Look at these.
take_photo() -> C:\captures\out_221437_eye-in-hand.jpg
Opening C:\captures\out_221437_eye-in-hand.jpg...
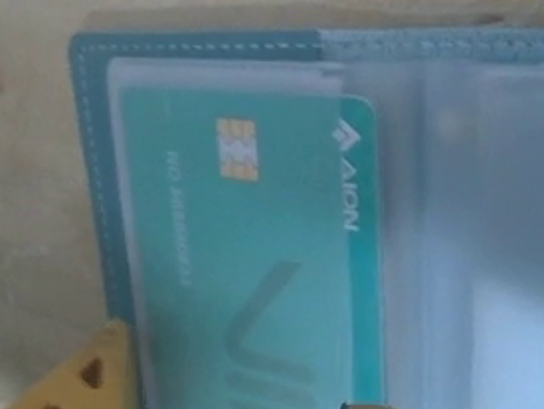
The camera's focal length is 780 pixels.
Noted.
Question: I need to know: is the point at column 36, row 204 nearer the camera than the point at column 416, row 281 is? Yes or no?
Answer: no

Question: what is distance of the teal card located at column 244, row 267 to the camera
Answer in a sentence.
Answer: The teal card located at column 244, row 267 has a depth from the camera of 5.8 in.

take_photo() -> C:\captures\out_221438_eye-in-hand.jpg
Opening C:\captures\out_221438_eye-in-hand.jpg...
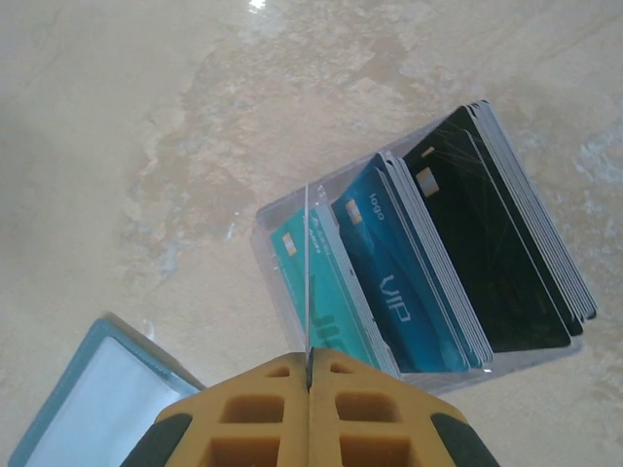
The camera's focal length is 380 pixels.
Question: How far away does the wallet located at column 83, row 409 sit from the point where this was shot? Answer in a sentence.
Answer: Looking through the camera, the wallet located at column 83, row 409 is about 9.0 in away.

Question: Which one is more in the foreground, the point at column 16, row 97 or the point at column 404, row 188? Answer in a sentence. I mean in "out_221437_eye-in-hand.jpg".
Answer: Comparing the point at column 16, row 97 and the point at column 404, row 188, the smaller distance from the camera belongs to the point at column 404, row 188.

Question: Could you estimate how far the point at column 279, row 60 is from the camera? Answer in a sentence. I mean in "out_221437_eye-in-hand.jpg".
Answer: As far as I can tell, the point at column 279, row 60 is 5.3 in from the camera.

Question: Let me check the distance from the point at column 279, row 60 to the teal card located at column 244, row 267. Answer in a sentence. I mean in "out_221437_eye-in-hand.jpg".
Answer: The straight-line distance between the point at column 279, row 60 and the teal card located at column 244, row 267 is 1.6 in.

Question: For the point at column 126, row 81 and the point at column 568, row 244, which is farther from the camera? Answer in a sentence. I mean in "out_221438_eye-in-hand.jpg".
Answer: In terms of distance to the camera, between the point at column 126, row 81 and the point at column 568, row 244 the larger belongs to the point at column 126, row 81.

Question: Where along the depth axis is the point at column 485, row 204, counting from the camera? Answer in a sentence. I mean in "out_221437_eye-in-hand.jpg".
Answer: Along the camera's viewing axis, the point at column 485, row 204 is 4.9 in out.

